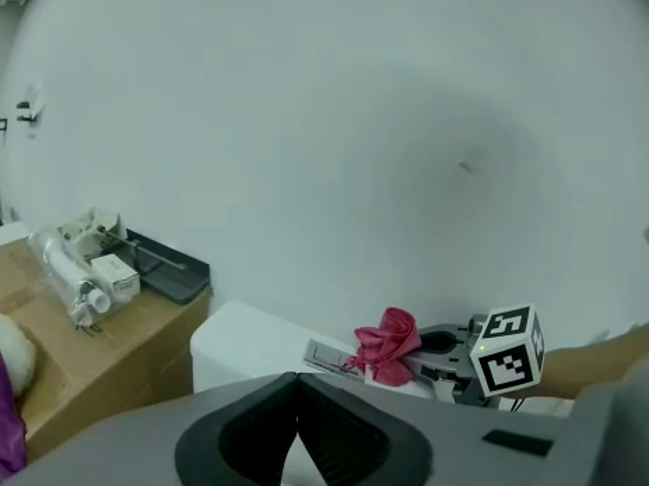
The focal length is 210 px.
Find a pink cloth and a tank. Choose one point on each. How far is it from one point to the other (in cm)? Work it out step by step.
Pink cloth: at (388, 344), depth ≈ 27.3 cm
Tank: at (253, 341), depth ≈ 27.8 cm
Offset in the image plane ≈ 18.7 cm
Depth offset = 27.8 - 27.3 = 0.5 cm
Total distance = √(offset in the image plane² + depth offset²) = √(18.7² + 0.5²) = 18.7 cm
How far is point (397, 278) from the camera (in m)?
0.364
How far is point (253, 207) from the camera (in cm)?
39.0
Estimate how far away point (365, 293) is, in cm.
39.0
